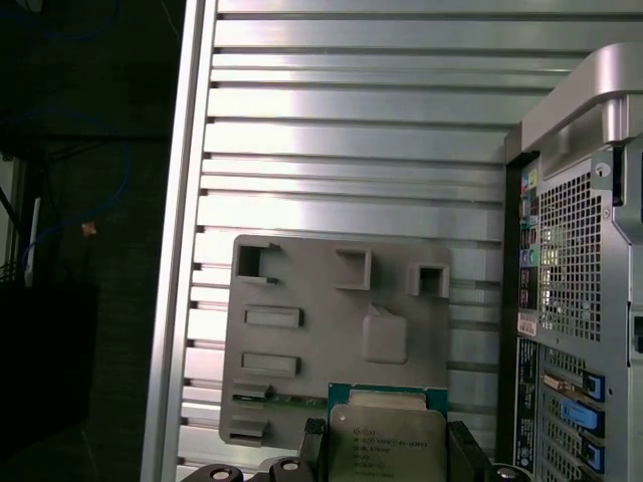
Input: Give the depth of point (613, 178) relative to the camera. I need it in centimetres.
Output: 23.5 centimetres
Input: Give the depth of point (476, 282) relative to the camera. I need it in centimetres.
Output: 37.8 centimetres
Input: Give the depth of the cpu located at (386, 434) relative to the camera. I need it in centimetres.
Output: 14.3 centimetres
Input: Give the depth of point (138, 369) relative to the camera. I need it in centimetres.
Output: 117.8 centimetres
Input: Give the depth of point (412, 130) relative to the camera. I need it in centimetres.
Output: 39.5 centimetres
